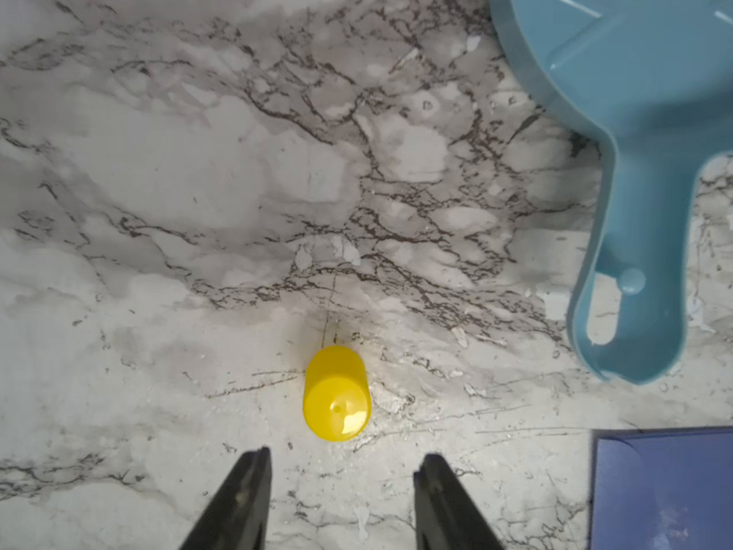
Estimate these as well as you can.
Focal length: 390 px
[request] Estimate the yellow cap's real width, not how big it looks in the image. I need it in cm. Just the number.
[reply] 2.4
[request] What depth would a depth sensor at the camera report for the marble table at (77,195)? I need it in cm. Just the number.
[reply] 15.8
